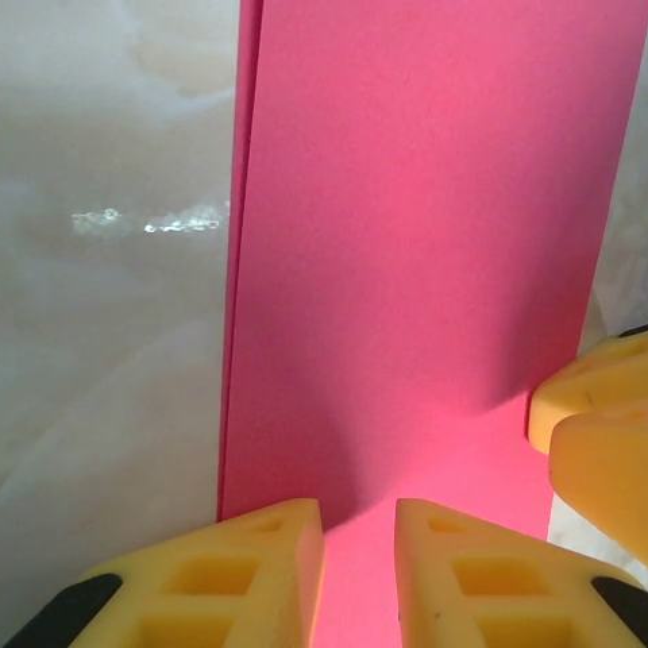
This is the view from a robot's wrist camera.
the pink paper at (432, 154) offset from the fingertips along pointing direction - 27 mm
vertical error from the gripper's centerline to the pink paper at (432, 154), wrist view - up 59 mm
the pink paper at (432, 154) side-to-side offset relative to the gripper - right 13 mm
